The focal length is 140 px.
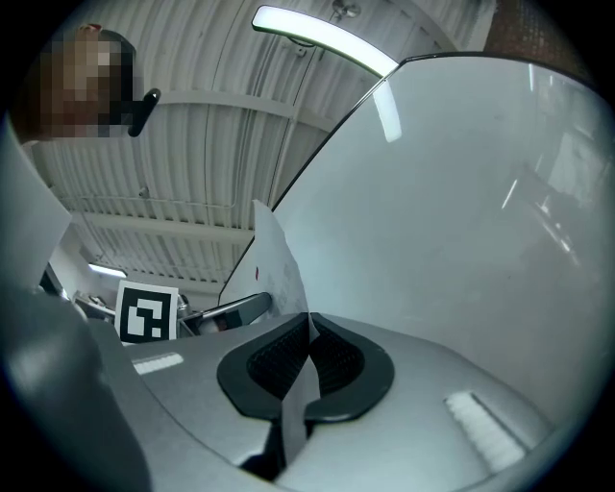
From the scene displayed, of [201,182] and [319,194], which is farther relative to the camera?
[201,182]

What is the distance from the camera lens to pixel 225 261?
2183 millimetres

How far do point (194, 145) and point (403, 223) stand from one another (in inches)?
67.29

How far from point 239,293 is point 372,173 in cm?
43.8

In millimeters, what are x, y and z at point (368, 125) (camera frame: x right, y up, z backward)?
(93, 184, -178)

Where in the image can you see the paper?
[273,255]

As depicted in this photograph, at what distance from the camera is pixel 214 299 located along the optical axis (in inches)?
102.17

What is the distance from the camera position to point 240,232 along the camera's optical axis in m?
1.76

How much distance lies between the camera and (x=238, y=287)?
42.0 cm

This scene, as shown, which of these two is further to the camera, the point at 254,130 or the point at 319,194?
the point at 254,130

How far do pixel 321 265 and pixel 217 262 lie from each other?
99.50 inches

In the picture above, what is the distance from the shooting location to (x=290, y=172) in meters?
1.43

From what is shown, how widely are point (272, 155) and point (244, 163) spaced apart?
0.28 meters

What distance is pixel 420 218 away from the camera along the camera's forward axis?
0.10 meters

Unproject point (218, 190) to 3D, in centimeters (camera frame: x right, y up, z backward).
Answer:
(-97.3, 57.7, -137.2)

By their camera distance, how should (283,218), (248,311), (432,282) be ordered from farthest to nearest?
(283,218) → (248,311) → (432,282)

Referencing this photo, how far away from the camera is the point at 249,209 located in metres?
1.62

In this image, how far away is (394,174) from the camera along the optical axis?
0.12 meters
